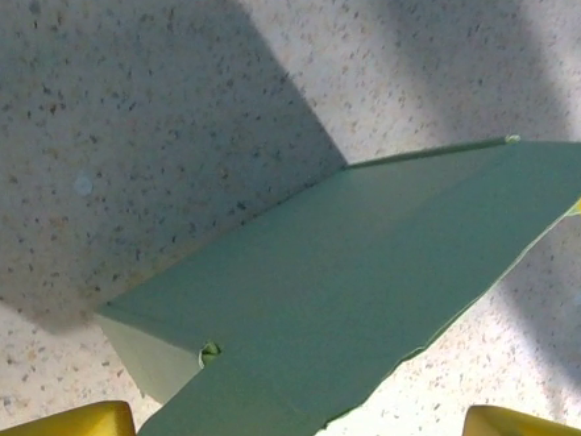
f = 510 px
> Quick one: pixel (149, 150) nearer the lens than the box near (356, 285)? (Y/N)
N
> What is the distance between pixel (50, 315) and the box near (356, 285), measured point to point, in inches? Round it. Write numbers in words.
Five inches
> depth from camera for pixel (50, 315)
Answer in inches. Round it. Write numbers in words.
Eight inches
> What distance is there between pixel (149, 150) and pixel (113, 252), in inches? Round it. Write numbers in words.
Two inches
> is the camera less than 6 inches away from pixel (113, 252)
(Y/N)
N
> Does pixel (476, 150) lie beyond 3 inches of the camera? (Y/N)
Y
